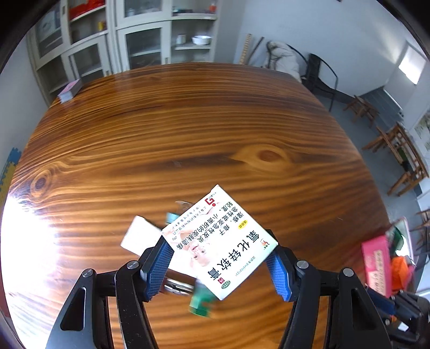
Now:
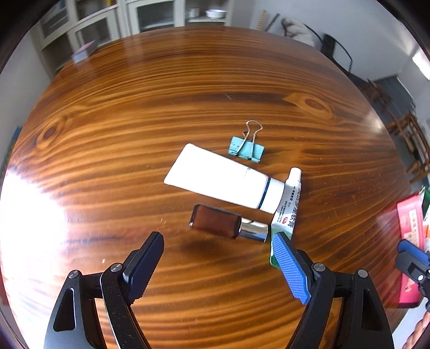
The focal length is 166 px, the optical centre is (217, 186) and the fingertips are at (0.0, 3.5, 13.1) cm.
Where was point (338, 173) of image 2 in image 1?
[280, 232]
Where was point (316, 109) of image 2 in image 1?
[269, 162]
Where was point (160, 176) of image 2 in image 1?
[118, 241]
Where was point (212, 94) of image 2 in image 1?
[163, 162]
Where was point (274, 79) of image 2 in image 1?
[229, 133]
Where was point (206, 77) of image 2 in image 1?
[163, 141]
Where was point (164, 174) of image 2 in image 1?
[121, 240]
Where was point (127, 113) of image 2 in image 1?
[97, 180]
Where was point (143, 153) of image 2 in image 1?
[107, 221]
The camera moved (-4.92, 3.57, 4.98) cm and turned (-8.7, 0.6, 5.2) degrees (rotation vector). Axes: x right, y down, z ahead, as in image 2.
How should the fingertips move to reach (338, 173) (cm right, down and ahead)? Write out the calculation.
Same point in image 1: (280, 232)
Lens distortion: too large to triangulate
Depth ~ 16.5 cm
Right of the camera ~ 15.1 cm
Down from the camera ~ -1.6 cm
Offset = (right, down, depth) - fingertips = (15.1, -1.6, 16.5) - (0.0, 3.5, 13.1) = (15.1, -5.1, 3.4) cm
Between the fingers? no
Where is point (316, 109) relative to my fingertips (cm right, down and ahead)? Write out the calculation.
Same point in image 1: (269, 162)
Lens distortion: too large to triangulate
Depth ~ 20.1 cm
Right of the camera ~ 15.3 cm
Down from the camera ~ -12.0 cm
Offset = (right, down, depth) - fingertips = (15.3, -12.0, 20.1) - (0.0, 3.5, 13.1) = (15.3, -15.5, 7.0) cm
Between the fingers? no
